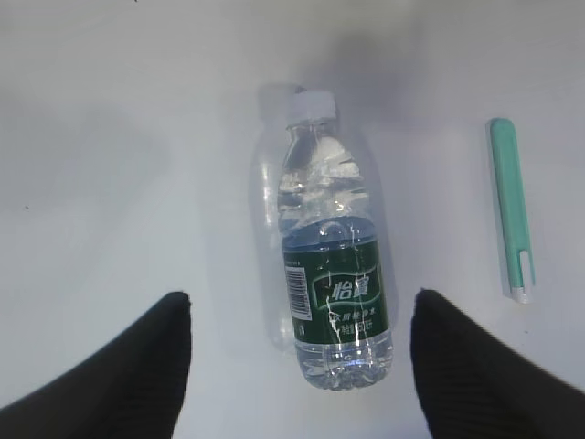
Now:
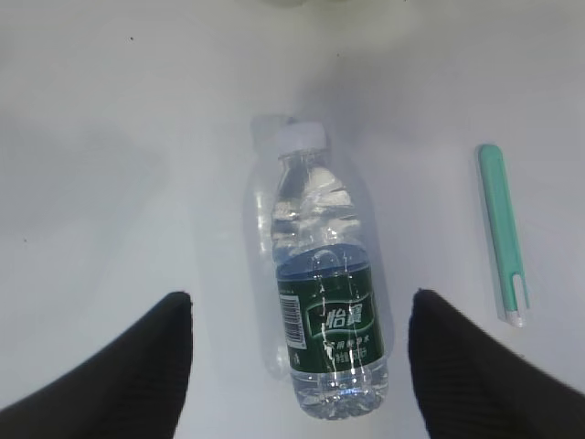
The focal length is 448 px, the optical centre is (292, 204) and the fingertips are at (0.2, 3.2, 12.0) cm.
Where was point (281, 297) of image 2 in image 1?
[287, 269]
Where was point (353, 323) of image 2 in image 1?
[359, 295]
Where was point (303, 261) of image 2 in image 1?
[309, 233]
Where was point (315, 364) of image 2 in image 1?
[320, 335]
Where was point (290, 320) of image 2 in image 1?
[295, 292]
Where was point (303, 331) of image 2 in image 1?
[308, 303]
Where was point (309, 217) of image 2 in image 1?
[315, 189]
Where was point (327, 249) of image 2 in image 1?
[335, 221]
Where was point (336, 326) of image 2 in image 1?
[342, 298]
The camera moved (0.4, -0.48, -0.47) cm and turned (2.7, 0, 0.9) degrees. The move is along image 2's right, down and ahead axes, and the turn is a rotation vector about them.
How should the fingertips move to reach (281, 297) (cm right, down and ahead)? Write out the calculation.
Match in image 1: (287, 269)
Lens distortion: small
Corrected for the turn = (287, 269) rotated by (-2.7, 0, -0.9) degrees = (288, 291)
Disparity in x = 288 - 281 = 7 px, too small to triangulate
Depth ~ 27.4 cm
Right of the camera = (x - centre x) * depth / focal length = (281 - 292) * 27.4 / 448 = -0.7 cm
Down from the camera = (y - centre y) * depth / focal length = (297 - 204) * 27.4 / 448 = 5.7 cm
From the fingertips = (right, down, depth) - fingertips = (-0.7, 5.7, 27.4) - (0.2, 3.2, 12.0) = (-0.9, 2.5, 15.4) cm
Would closing now pinch that exact spot? no
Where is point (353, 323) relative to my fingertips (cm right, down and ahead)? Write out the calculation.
Match in image 1: (359, 295)
Lens distortion: small
Corrected for the turn = (359, 295) rotated by (-2.7, 0, -0.9) degrees = (361, 316)
Disparity in x = 361 - 353 = 8 px, too small to triangulate
Depth ~ 25.9 cm
Right of the camera = (x - centre x) * depth / focal length = (353 - 292) * 25.9 / 448 = 3.5 cm
Down from the camera = (y - centre y) * depth / focal length = (323 - 204) * 25.9 / 448 = 6.9 cm
From the fingertips = (right, down, depth) - fingertips = (3.5, 6.9, 25.9) - (0.2, 3.2, 12.0) = (3.3, 3.7, 13.9) cm
Would closing now pinch that exact spot? no
